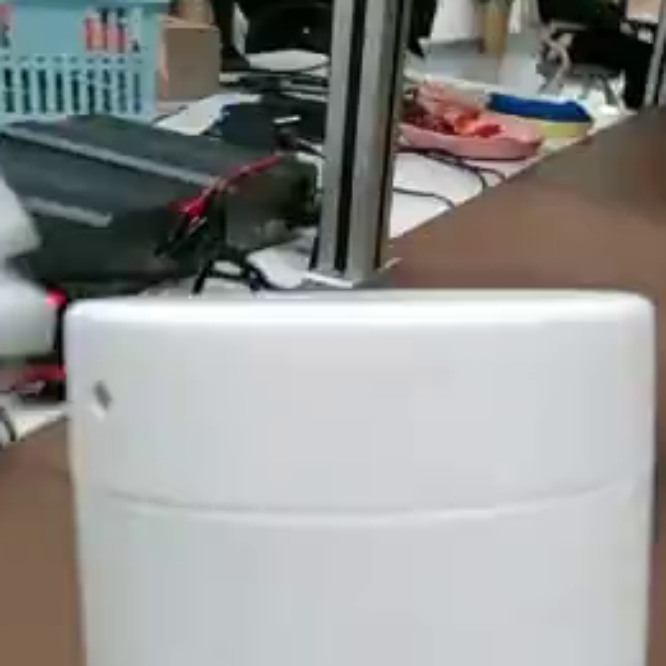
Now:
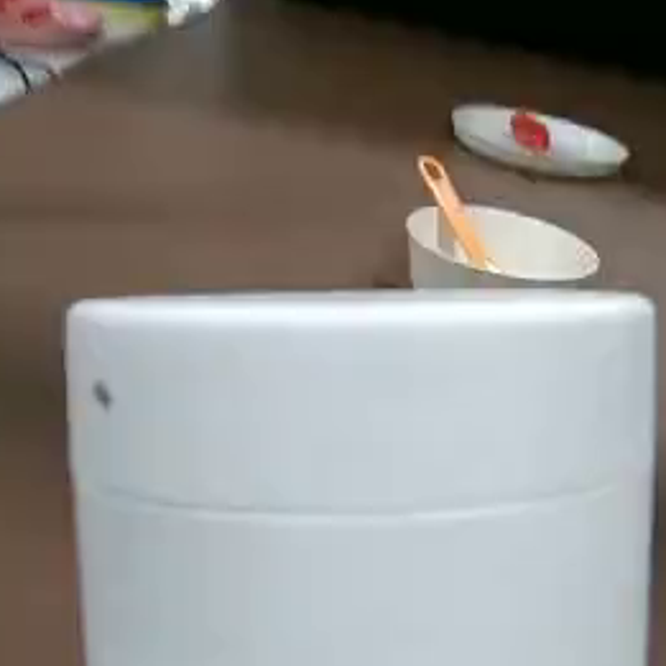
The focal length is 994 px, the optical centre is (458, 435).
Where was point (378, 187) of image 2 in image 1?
out of view
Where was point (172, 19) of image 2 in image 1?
[593, 134]
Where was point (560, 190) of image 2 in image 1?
out of view
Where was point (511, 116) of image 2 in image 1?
out of view
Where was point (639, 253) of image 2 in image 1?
out of view
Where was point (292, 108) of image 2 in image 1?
out of view
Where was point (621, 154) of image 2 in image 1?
out of view
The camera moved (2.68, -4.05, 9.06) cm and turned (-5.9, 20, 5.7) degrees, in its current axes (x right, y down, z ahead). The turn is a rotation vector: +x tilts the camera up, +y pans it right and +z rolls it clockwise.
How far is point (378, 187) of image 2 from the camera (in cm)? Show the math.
Match in image 1: out of view, so can't triangulate
Depth: about 80.8 cm
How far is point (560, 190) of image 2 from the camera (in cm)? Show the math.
Match in image 1: out of view, so can't triangulate
Depth: about 91.0 cm
